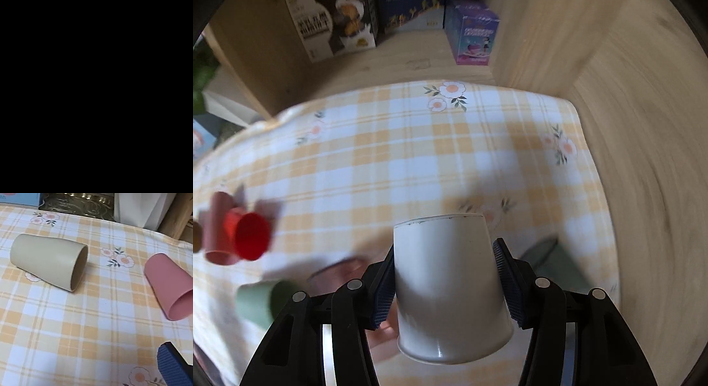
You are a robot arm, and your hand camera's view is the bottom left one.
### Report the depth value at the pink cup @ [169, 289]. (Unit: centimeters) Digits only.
29.0

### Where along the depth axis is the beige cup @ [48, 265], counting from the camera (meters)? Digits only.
0.284

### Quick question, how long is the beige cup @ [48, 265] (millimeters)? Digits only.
119

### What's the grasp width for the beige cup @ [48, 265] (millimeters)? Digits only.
62

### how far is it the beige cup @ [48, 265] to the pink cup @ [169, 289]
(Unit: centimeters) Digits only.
18.1

